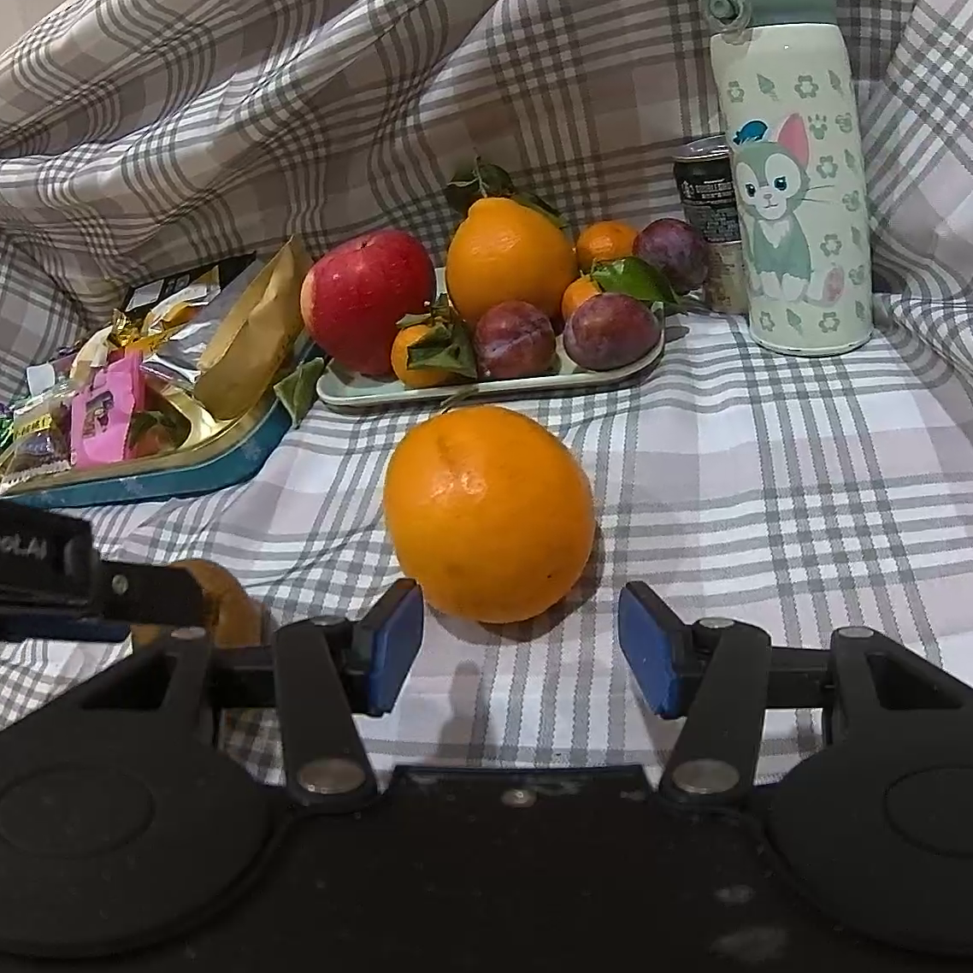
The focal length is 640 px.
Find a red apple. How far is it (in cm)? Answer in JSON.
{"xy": [362, 296], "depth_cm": 31.3}
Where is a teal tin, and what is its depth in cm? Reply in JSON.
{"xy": [165, 475], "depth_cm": 31.0}
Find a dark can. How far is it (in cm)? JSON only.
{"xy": [712, 219], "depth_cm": 31.2}
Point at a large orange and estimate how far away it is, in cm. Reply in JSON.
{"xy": [490, 514], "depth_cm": 17.9}
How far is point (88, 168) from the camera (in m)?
0.345
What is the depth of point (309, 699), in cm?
7.3
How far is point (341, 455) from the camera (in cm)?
31.4
